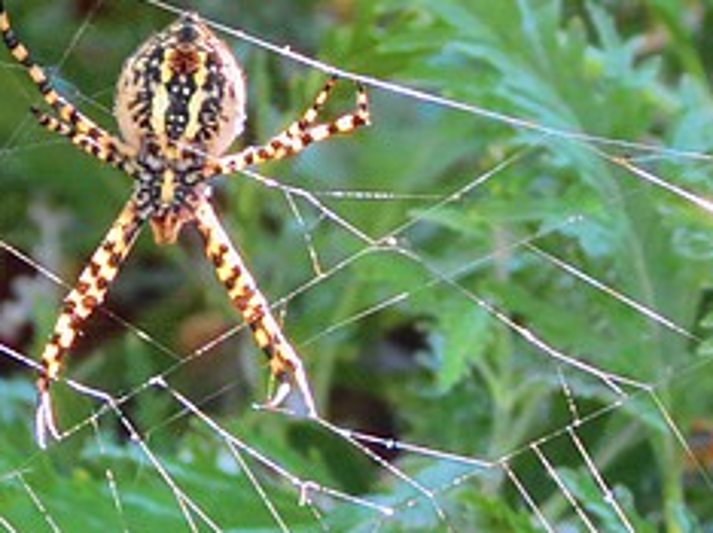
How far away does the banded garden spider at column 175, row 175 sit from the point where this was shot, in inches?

14.5 in

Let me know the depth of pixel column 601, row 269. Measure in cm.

37.8 cm

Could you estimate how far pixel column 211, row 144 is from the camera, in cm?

36.1 cm

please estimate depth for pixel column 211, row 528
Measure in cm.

36.4 cm

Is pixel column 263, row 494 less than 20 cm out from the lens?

no

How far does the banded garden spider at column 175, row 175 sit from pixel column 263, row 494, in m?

0.032 m

